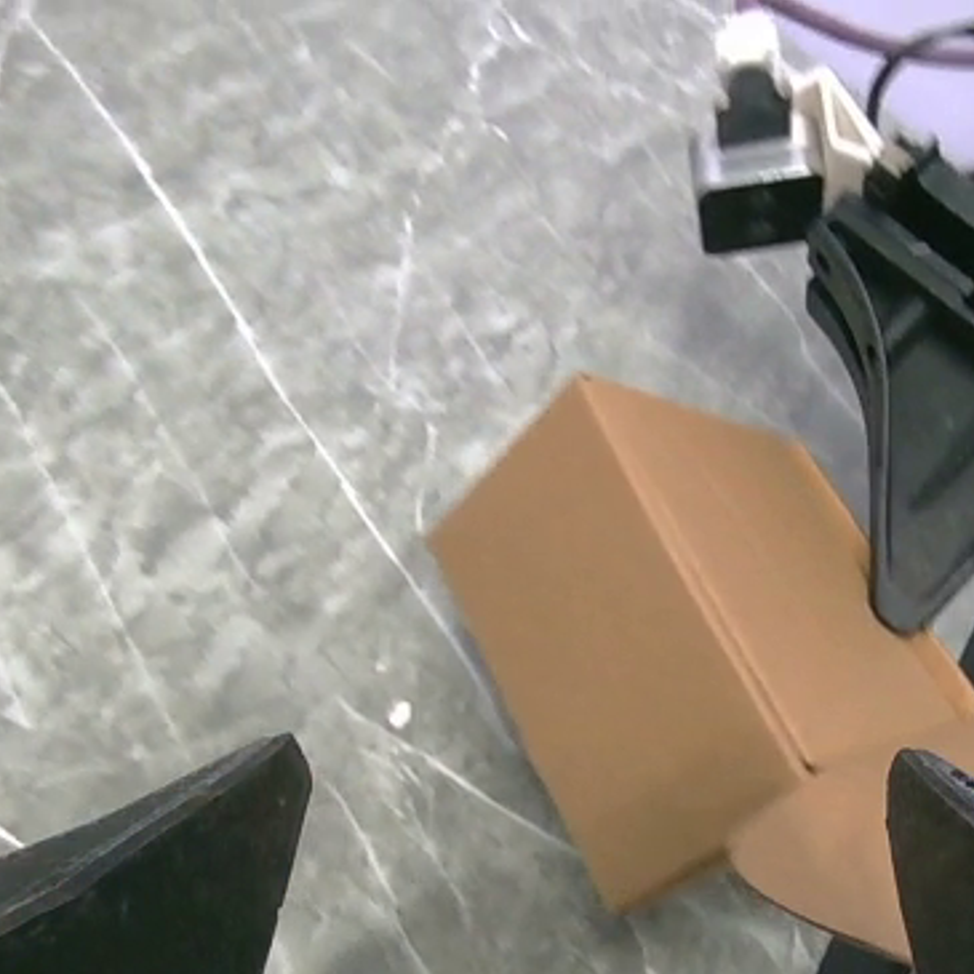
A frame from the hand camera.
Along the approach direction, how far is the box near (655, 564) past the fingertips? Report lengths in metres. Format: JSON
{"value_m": 0.067}

